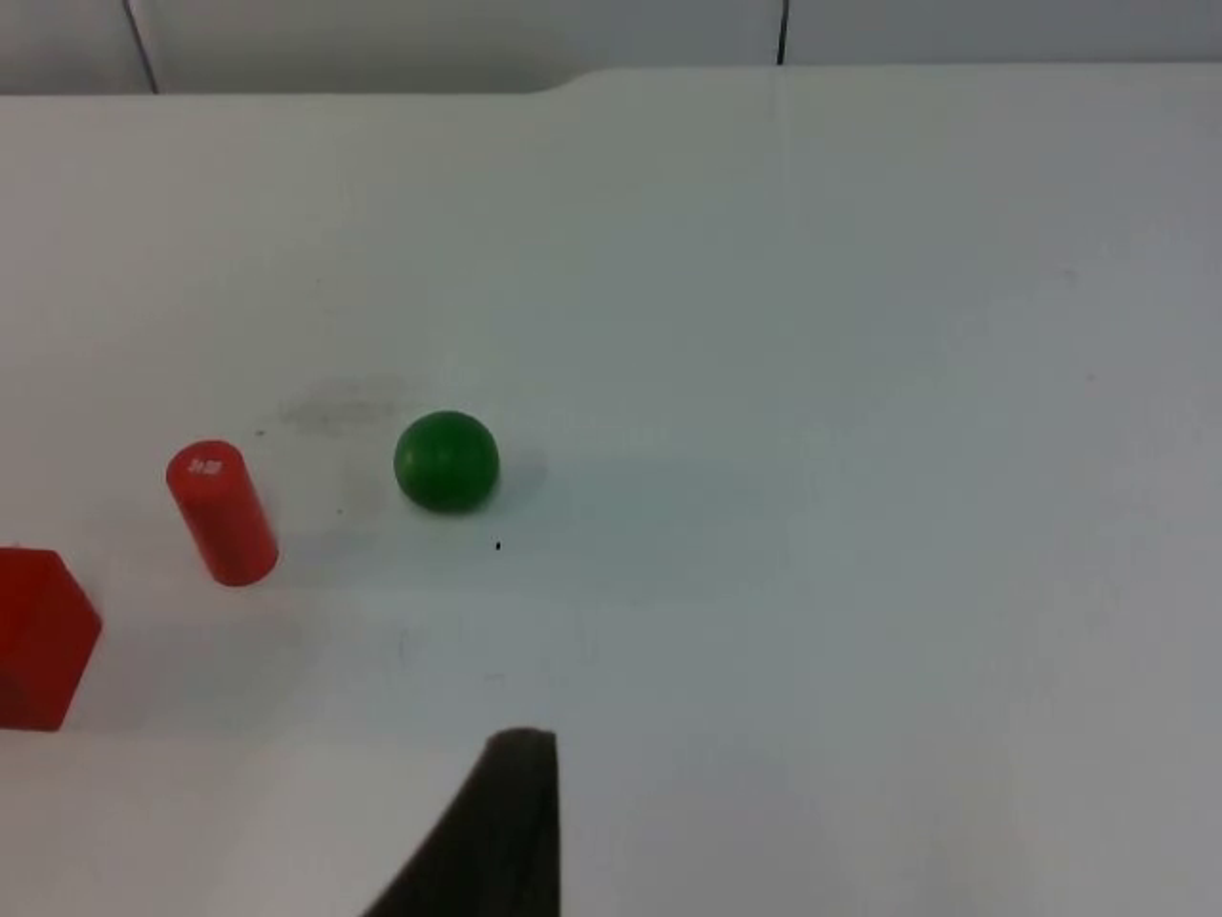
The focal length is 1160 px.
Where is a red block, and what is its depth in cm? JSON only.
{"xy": [48, 619], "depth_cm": 42.1}
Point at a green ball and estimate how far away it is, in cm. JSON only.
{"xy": [447, 463], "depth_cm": 47.3}
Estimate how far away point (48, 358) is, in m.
0.560
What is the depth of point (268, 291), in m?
0.592
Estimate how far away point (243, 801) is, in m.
0.413
